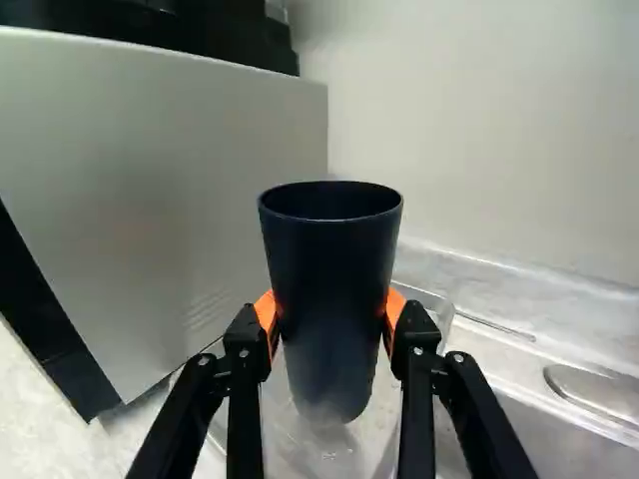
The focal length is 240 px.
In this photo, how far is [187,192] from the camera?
0.22 meters

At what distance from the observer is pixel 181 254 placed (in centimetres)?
23.1

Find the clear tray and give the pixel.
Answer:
(434, 302)

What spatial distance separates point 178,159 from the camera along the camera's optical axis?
0.20 metres

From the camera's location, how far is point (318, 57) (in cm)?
40.5

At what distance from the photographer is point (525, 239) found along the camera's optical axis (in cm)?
33.7

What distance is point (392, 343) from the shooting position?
12.3 cm

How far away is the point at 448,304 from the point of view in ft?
1.18

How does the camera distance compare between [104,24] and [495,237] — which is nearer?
[104,24]

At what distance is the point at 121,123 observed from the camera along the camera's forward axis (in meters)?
0.17

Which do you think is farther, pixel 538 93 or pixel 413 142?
pixel 413 142

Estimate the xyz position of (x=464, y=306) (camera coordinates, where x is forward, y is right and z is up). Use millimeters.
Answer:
(387, 221, -94)

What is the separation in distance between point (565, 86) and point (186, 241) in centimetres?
44.5

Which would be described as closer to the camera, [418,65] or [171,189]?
[171,189]

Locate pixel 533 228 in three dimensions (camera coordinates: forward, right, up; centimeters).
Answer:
(32.7, 28.4, 2.9)

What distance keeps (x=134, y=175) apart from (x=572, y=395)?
481 mm

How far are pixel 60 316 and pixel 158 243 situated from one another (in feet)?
0.27
